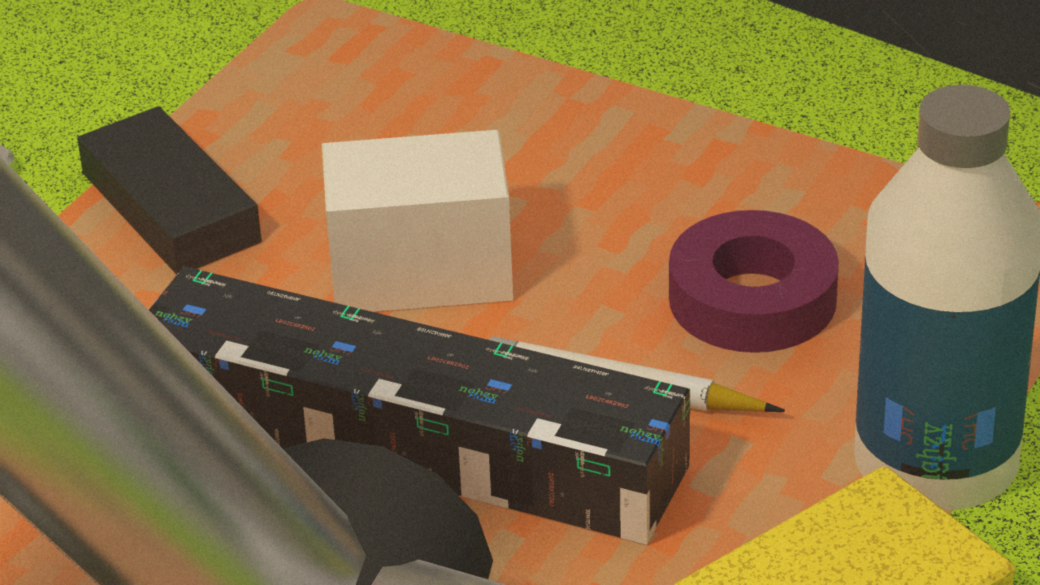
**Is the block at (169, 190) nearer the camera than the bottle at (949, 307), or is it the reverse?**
bottle

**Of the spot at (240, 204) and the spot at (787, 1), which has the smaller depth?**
spot at (240, 204)

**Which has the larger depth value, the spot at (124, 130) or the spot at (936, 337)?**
spot at (124, 130)

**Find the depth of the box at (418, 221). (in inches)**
43.0

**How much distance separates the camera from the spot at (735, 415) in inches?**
41.9

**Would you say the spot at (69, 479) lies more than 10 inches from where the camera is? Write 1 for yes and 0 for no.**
1

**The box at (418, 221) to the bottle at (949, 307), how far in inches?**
9.0

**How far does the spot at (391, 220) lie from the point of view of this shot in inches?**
42.9

